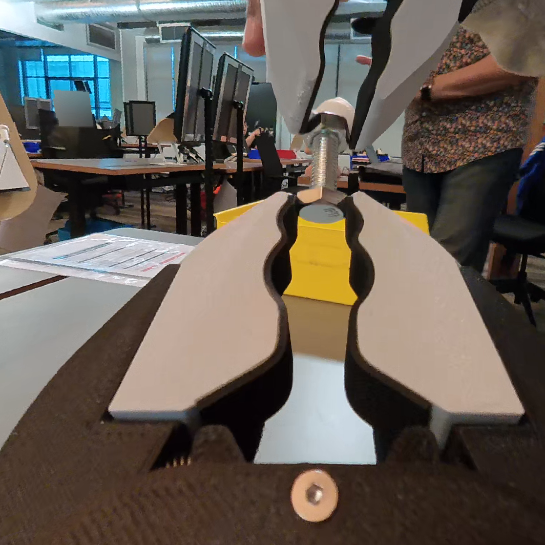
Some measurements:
How far is the surface at <22, 216> from the surface at <9, 284> in centimeters? Digits only.
229.3
the depth at the surface at <462, 326> in centimeters? Digits only.
7.6
How much further from the camera does the surface at <480, 90> appear to be than the surface at <385, 346> in centimeters? Digits only.
95.2
Figure out whether the surface at <232, 284> or the surface at <22, 216> is nearer the camera.
surface at <232, 284>
How distant is the surface at <232, 284> from the surface at <296, 24> in centimeters? Digits only.
8.6
In this photo, does the surface at <296, 24> lie less than 20 centimetres from the point the shot was taken from? Return a boolean.
true
Where along the depth axis is the surface at <9, 284>, counting from the camera in centimeters? Digits only.
58.0
